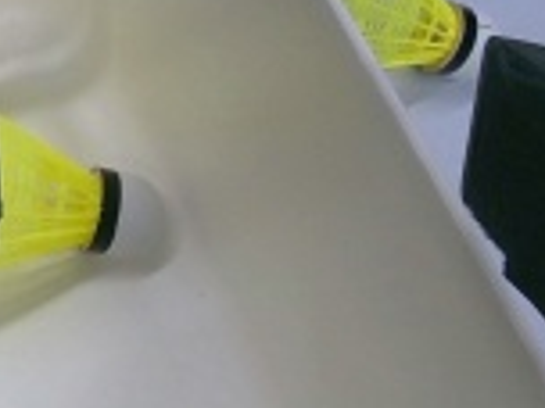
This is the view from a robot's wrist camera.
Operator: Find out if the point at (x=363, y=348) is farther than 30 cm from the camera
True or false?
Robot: false
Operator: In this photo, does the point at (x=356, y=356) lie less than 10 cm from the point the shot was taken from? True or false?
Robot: false
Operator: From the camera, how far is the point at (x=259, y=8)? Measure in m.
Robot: 0.152
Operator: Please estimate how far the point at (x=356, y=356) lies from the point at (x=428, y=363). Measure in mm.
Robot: 37
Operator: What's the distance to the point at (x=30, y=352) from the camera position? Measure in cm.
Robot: 23.9
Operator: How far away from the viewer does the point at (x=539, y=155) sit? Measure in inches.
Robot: 3.7
